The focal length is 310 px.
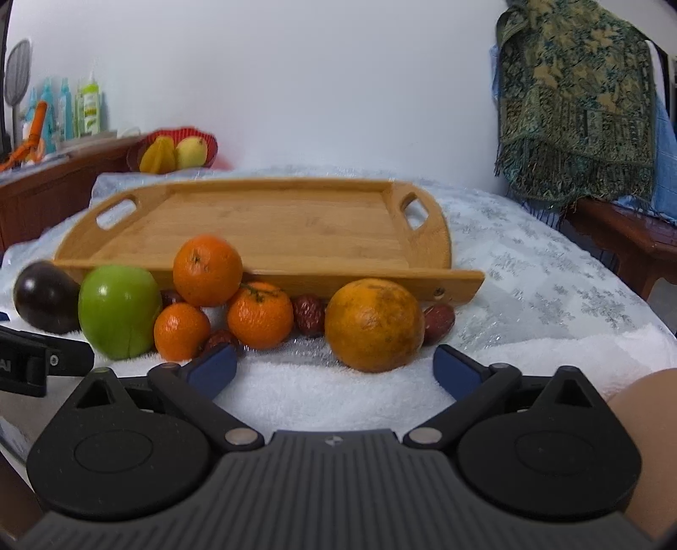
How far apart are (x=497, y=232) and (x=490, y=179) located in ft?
1.67

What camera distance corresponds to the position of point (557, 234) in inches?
15.90

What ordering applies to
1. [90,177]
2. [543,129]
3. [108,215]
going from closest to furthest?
[108,215]
[90,177]
[543,129]

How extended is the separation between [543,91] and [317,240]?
2.203 feet

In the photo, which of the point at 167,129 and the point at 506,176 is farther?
the point at 167,129

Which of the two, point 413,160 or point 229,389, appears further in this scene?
point 413,160

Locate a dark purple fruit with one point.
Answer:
(44,296)

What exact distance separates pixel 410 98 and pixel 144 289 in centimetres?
74.3

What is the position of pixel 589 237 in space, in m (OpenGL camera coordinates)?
(0.566, 0.073, -0.532)

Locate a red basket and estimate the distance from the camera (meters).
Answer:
(169, 148), 0.543 meters

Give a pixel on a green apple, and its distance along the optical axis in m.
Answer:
[118,311], 0.144 m

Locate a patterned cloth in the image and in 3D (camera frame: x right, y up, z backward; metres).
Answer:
(571, 105), at (0.594, 0.413, -0.545)

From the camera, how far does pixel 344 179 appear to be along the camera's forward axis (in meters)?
0.42

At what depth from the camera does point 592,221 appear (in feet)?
1.68

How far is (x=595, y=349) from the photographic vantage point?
137mm

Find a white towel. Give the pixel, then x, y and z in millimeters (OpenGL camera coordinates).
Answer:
(338, 393), at (1, -57, -137)

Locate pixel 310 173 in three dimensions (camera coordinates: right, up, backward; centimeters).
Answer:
(-5.1, 19.4, -61.0)

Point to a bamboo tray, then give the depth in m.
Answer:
(271,228), 0.301 m

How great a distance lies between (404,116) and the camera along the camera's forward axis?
704 millimetres

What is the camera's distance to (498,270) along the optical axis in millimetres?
259

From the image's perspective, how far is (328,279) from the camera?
0.642ft

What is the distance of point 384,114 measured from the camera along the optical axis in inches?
27.81
